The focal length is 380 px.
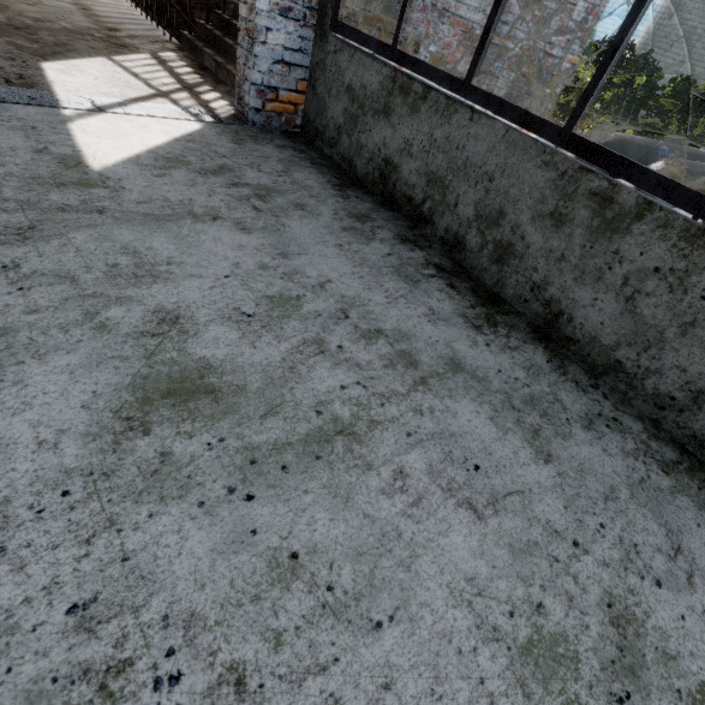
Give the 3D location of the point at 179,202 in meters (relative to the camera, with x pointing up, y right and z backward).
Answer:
(0.84, -0.96, -2.16)

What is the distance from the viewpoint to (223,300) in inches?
66.2

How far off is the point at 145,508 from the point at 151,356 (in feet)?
1.81

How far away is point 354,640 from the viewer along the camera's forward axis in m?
0.94

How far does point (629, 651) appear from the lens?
1079 mm

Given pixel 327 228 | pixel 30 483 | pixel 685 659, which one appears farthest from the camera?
pixel 327 228

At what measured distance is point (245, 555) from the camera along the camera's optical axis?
102 cm

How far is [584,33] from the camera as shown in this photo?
477cm

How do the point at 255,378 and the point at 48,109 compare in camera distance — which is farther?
the point at 48,109

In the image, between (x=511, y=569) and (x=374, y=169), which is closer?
(x=511, y=569)

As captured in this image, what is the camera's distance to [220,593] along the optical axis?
94 cm

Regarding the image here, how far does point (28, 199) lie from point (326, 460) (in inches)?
73.7

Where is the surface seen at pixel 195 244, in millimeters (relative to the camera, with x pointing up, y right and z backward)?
(538, -778, -1920)

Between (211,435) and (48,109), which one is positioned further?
(48,109)

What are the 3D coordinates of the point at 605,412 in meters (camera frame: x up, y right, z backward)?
(-0.29, 1.21, -1.81)

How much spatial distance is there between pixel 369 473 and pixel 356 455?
75mm

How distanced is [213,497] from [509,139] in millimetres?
2240

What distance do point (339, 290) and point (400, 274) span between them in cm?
46

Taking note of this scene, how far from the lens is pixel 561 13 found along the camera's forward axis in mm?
4355

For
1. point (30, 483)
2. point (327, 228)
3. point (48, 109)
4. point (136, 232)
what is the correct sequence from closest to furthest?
point (30, 483) → point (136, 232) → point (327, 228) → point (48, 109)

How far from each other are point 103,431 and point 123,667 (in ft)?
1.93

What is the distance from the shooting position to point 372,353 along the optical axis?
5.52 ft

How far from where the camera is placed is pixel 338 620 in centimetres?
96
